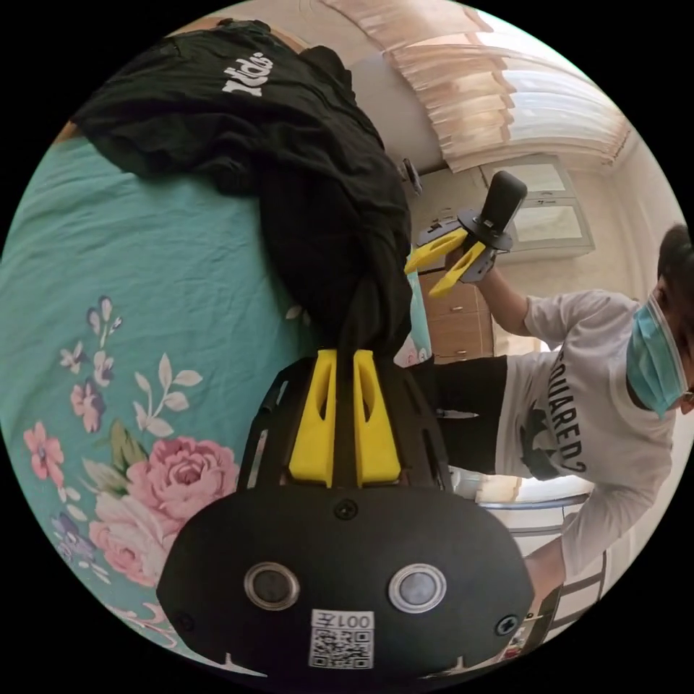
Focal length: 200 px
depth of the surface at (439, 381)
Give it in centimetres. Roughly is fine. roughly 57 centimetres
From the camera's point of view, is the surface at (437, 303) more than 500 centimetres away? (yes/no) no
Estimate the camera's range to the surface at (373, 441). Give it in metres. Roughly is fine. roughly 0.07 metres
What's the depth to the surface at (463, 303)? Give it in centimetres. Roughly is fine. roughly 171 centimetres
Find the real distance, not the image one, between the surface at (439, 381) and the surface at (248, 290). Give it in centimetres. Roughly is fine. roughly 57 centimetres
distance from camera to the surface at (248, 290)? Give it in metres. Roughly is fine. roughly 0.15 metres
